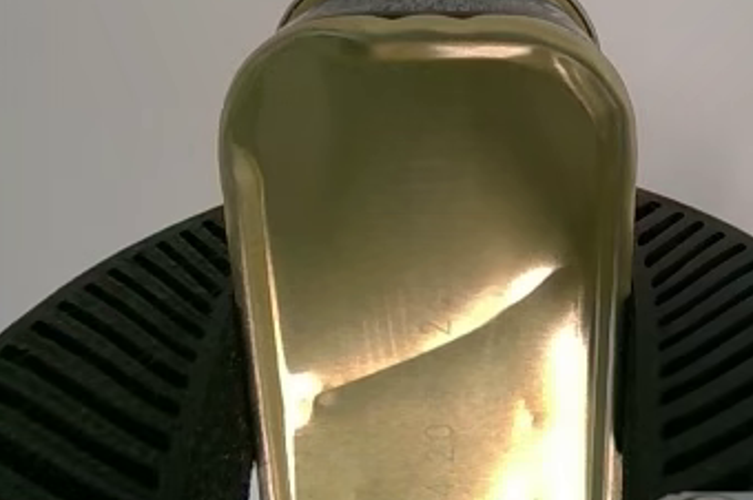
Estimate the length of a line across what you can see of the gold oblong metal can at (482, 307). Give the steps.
True size ~ 4.6 cm
Edge pixels: (242, 314), (620, 303)
Apparent size = sqrt((620 - 242)**2 + (314 - 303)**2) = 378 px
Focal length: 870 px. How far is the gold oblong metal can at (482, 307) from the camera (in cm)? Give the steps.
Depth = focal length * true size / apparent size = 870 * 4.6 / 378 = 10.6 cm
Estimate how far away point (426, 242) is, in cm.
10.4
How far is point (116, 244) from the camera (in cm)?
24.3
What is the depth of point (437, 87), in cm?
9.7
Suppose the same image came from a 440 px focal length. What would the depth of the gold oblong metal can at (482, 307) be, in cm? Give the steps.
Depth = focal length * true size / apparent size = 440 * 4.6 / 378 = 5.4 cm
